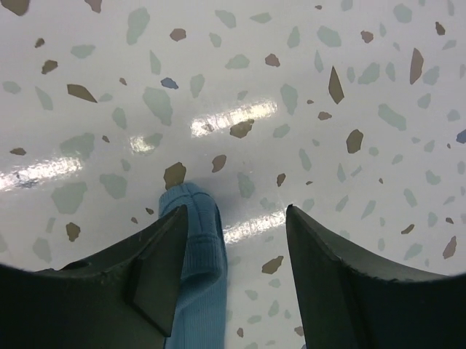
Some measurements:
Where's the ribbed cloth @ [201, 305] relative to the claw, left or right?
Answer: That's left.
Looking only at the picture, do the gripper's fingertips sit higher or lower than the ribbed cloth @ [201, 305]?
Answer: In the picture, the gripper's fingertips appear higher than the ribbed cloth @ [201, 305].
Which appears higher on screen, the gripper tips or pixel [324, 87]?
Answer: In the image, pixel [324, 87] appears higher than the gripper tips.
